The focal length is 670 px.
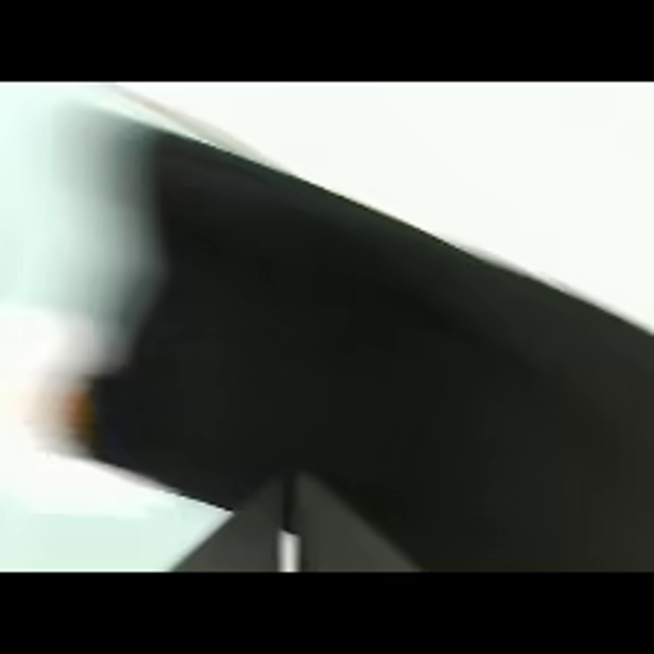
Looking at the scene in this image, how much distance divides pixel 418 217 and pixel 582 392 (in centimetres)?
13.7

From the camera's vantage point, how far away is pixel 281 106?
38.7 centimetres

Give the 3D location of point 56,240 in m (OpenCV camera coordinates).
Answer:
(-0.135, -0.073, 0.398)

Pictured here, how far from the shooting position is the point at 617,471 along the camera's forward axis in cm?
38.0

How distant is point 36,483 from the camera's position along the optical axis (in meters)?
0.422

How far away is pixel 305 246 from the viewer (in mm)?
365

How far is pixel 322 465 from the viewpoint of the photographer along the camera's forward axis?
1.256 ft

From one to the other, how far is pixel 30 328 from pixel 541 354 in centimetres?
29.9

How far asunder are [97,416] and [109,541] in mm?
86

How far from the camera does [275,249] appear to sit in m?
0.367

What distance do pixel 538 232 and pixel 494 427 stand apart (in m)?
0.123

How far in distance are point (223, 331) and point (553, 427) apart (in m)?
0.193

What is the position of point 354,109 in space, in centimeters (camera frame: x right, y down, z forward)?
(4.1, -14.8, 39.0)

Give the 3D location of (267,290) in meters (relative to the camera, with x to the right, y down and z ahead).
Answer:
(-0.009, -0.041, 0.371)

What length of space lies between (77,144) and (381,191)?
0.588 ft

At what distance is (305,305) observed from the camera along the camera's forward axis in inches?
14.55

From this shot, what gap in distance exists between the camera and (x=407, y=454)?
1.238ft

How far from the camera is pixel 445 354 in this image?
1.214 feet
